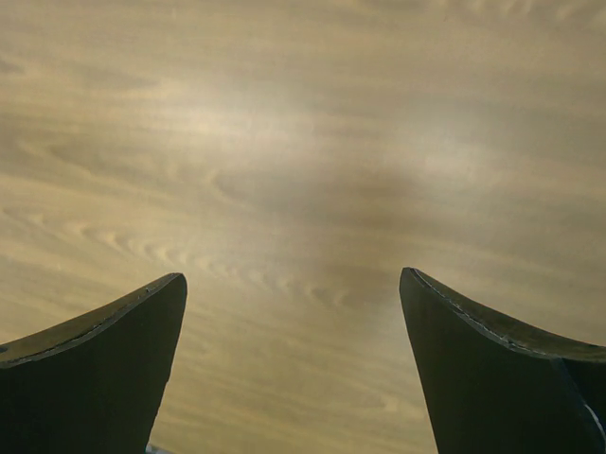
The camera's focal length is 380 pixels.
From the viewpoint of this photo, pixel (x=504, y=297) is 25.5 centimeters away.
Pixel (x=203, y=27) has a depth from the camera of 28.0 centimeters.
Looking through the camera, pixel (x=398, y=21) is about 24.8 centimeters away.
Looking through the camera, pixel (x=531, y=26) is about 23.0 centimeters away.
Pixel (x=293, y=231) appears at a camera distance of 28.5 centimeters.
